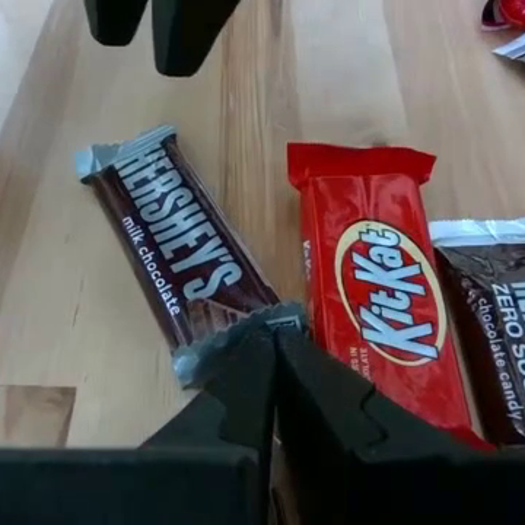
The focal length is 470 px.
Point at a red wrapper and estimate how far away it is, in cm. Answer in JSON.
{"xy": [378, 312], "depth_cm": 10.3}
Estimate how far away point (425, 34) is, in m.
0.15
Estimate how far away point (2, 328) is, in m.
0.12
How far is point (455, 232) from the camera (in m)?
0.12
